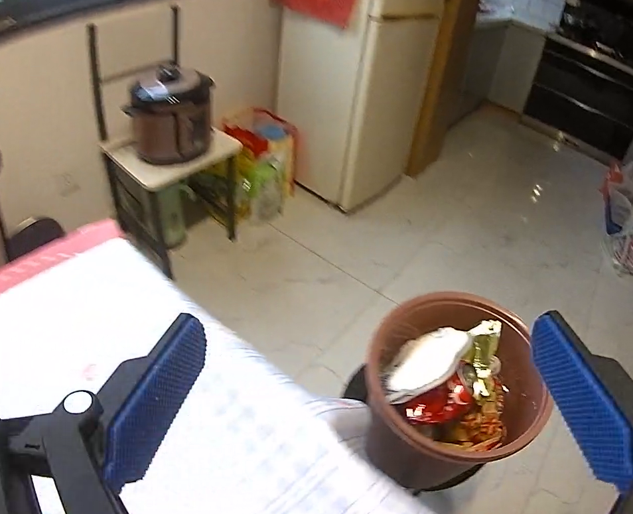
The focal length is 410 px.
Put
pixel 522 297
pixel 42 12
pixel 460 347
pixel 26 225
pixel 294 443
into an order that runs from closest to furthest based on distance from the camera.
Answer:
pixel 294 443
pixel 460 347
pixel 42 12
pixel 26 225
pixel 522 297

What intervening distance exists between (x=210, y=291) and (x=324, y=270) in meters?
0.434

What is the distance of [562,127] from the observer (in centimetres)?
259.3

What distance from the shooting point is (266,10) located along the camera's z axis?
1521 mm

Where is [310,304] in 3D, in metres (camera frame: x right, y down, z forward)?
(-0.021, 0.164, 1.422)

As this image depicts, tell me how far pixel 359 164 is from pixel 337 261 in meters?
0.409

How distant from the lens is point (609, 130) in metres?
2.347

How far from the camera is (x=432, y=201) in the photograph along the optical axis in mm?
1925

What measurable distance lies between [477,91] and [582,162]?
3.149 ft

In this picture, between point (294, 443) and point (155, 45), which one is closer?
point (294, 443)

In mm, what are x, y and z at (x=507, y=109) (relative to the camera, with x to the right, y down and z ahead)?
(1498, -1144, 2820)

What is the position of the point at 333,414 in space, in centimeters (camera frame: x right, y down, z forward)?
(1.3, 15.3, 37.6)

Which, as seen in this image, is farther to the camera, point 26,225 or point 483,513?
point 26,225

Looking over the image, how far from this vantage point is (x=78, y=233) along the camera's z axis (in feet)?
1.805

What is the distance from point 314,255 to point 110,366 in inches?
47.74

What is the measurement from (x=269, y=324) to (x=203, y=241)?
1.567 feet

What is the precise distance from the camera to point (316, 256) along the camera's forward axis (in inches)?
62.59

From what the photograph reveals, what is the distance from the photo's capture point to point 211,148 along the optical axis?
129.9 cm

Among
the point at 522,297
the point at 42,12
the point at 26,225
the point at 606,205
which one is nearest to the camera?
the point at 42,12

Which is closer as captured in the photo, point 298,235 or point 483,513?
point 483,513

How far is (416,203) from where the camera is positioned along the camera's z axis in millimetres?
1900

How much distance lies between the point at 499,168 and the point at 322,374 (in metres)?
1.733

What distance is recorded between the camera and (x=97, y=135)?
4.237 feet
